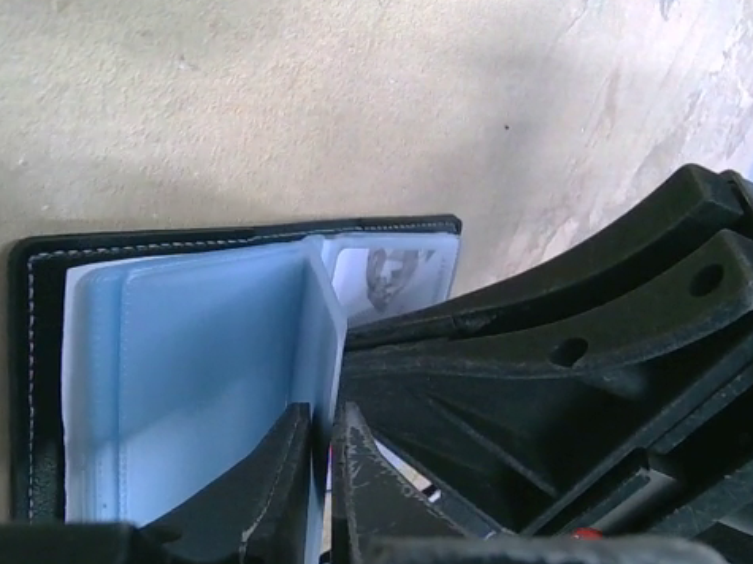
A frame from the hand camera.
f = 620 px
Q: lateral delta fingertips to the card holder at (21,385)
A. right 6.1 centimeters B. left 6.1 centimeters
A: B
